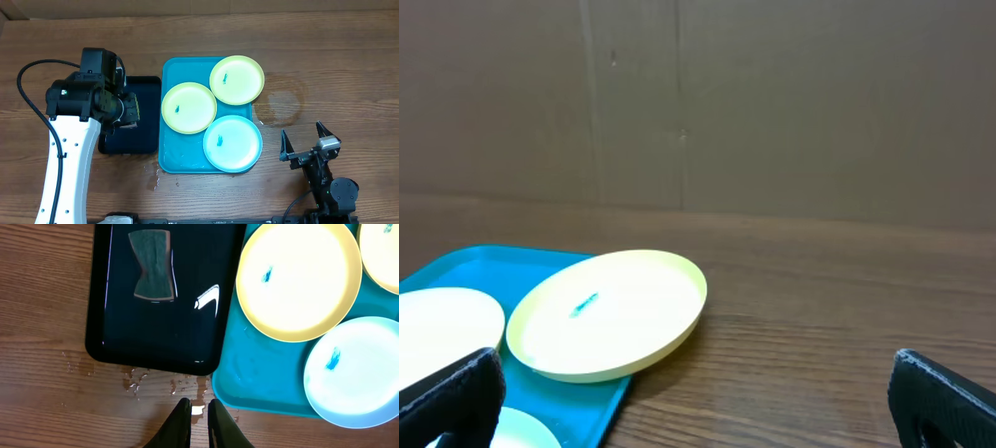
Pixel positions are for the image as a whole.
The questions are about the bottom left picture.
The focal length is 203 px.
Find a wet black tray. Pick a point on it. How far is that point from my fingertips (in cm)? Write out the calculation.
Where the fingertips would meet: pixel (198, 407), depth ~ 9.5 cm
Wet black tray: pixel (161, 330), depth ~ 31.3 cm
Ahead = object depth - fingertip depth = 31.3 - 9.5 = 21.8 cm
Right of the fingertips ~ -5.9 cm
Down from the fingertips ~ -4.3 cm
Straight-line distance = sqrt(ahead**2 + right**2 + down**2) = sqrt(21.8**2 + (-5.9)**2 + (-4.3)**2) = 23.0 cm
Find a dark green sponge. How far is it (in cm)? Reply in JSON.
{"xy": [152, 264], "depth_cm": 27.0}
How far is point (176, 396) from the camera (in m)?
0.339
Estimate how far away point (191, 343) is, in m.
0.319
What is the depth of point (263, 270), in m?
0.303
